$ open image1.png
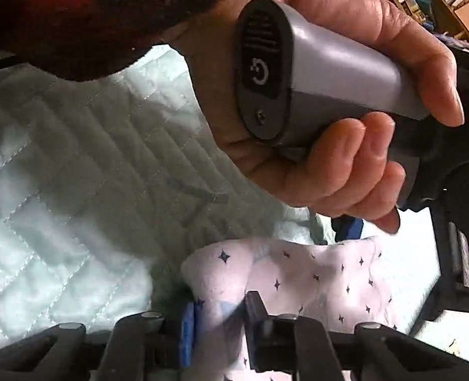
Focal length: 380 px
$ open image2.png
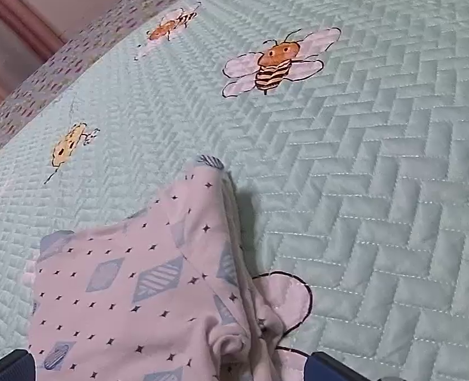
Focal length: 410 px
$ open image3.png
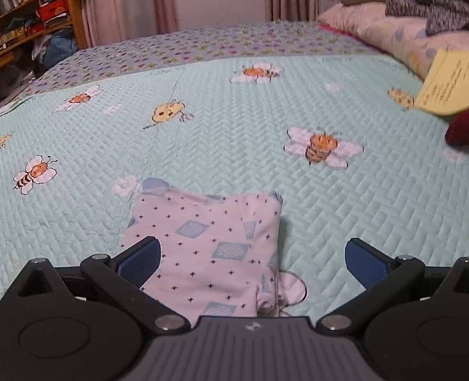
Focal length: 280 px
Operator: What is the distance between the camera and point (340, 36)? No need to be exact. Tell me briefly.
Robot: That's 1.15 m.
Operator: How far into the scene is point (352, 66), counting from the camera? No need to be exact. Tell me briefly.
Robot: Estimated at 0.79 m.
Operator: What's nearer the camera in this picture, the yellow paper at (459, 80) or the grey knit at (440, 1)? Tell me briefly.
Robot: It's the yellow paper.
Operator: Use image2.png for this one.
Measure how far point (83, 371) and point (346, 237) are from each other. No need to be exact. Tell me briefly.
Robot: Straight line: 0.18 m.
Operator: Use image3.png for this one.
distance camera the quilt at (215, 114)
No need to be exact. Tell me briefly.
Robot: That's 0.60 m.
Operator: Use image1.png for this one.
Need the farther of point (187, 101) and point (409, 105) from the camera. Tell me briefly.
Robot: Point (187, 101) is further.
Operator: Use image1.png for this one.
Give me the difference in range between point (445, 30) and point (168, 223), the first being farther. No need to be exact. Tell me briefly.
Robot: My estimate is 1.88 m.
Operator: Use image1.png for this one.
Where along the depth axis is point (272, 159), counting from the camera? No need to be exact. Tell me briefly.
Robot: 0.14 m from the camera.
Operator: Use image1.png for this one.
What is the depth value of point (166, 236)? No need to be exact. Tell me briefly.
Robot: 0.17 m or so.
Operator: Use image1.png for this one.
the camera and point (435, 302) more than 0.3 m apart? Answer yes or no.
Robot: no
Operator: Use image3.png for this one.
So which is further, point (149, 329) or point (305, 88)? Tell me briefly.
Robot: Point (305, 88), I'd say.
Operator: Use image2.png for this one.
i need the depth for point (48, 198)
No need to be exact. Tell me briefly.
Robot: Around 0.52 m.
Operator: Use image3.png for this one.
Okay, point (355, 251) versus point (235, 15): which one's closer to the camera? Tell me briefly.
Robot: It's point (355, 251).
